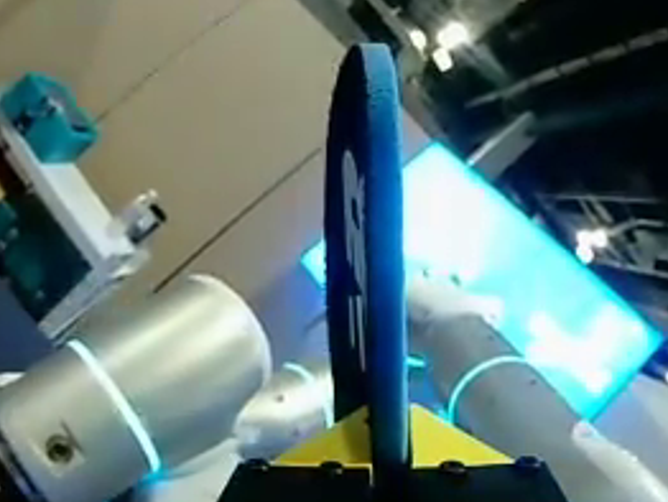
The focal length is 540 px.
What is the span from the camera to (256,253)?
2.107 m

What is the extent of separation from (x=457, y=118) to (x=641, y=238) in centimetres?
307.7

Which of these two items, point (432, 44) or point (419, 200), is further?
point (432, 44)

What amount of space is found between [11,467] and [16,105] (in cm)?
167.5

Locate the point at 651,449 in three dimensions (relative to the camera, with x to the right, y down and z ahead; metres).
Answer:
(1.454, 0.982, 2.105)

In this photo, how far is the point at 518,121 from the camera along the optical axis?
21.176 feet

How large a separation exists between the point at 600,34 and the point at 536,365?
4.456m

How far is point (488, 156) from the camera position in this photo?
666.8cm

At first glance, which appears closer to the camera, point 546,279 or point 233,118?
point 546,279

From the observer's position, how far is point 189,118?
214.8 centimetres

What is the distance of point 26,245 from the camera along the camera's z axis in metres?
1.626

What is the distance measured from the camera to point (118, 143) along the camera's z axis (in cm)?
212.8

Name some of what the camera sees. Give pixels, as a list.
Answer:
- insole [373,240]

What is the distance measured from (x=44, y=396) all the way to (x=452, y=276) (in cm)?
148.4

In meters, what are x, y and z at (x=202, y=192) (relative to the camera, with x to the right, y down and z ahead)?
(-0.531, -0.228, 2.121)

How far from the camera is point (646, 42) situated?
13.590ft

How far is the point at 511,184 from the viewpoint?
291.61 inches

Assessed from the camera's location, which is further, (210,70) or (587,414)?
(210,70)
